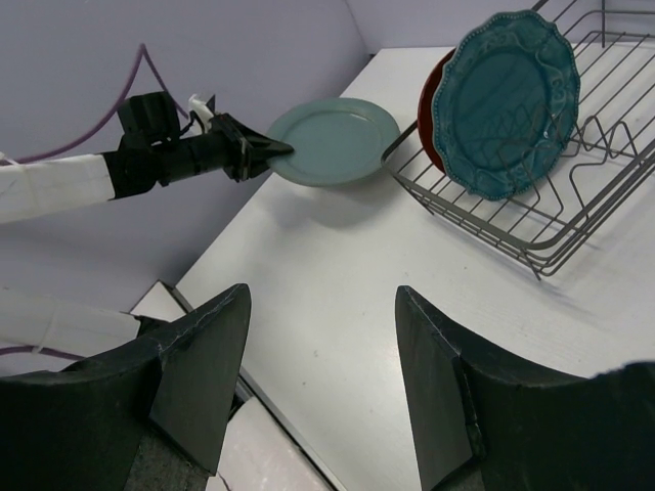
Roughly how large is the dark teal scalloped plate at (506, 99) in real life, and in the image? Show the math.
Actual size ≈ 19.8 cm
Edge pixels: (457, 181), (556, 27)
Apparent size = √((556 - 457)² + (181 - 27)²) = 183 px
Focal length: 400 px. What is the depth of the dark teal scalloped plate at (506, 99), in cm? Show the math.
Distance from the camera = focal length · actual size / apparent size = 400 · 19.8 / 183 = 43.3 cm
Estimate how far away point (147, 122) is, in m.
0.516
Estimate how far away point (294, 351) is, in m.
0.554
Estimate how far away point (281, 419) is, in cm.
50.4
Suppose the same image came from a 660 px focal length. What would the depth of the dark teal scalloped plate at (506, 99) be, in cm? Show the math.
Distance from the camera = focal length · actual size / apparent size = 660 · 19.8 / 183 = 71.4 cm
